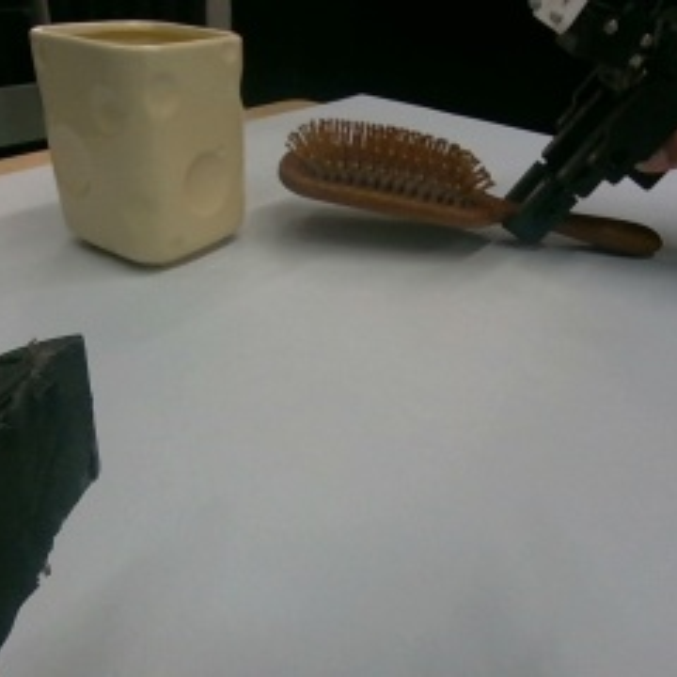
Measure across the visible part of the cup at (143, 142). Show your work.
Real size ≈ 9.8 cm
Opposite edges: (48, 144), (240, 140)
Size in pixels = √((240 - 48)² + (144 - 140)²) = 192 px
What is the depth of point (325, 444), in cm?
22.5
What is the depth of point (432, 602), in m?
0.17
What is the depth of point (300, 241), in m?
0.37
